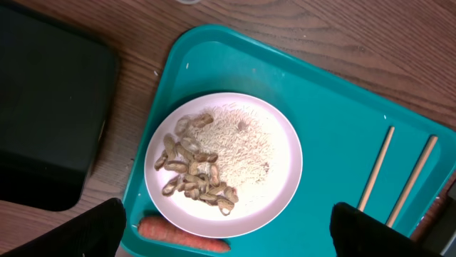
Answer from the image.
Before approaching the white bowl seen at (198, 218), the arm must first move 4 centimetres to the left and 16 centimetres down.
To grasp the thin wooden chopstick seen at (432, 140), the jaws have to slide right.
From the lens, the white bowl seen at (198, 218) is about 30 centimetres away.
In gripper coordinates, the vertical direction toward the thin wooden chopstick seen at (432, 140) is down.
